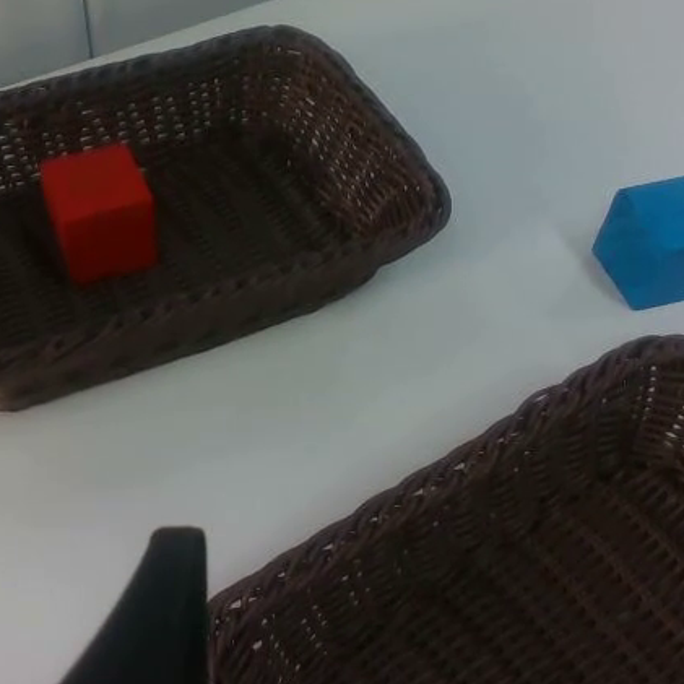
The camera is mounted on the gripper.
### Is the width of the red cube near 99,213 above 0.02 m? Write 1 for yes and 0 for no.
1

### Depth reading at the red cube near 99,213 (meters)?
0.507 m

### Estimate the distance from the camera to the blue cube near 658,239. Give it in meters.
0.525 m

